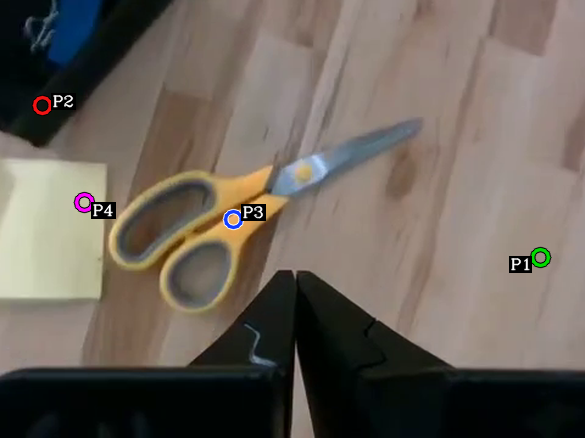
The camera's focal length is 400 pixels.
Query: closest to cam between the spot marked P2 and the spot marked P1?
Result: The spot marked P2.
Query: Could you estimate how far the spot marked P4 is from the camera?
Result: 8.4 inches.
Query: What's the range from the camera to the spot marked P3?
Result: 8.7 inches.
